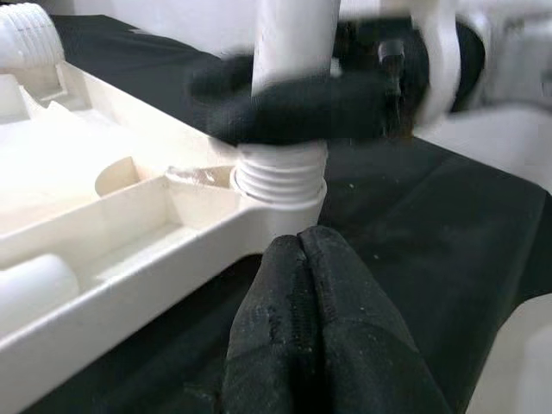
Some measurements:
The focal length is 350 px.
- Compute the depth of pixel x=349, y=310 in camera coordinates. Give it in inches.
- 2.4 in.
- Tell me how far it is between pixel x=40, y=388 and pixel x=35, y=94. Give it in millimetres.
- 330 mm.
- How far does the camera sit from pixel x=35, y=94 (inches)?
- 14.0 in.
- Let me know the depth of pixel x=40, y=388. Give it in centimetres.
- 13.1 cm.
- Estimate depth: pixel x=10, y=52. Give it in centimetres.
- 33.1 cm.
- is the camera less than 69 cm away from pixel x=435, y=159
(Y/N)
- Y.
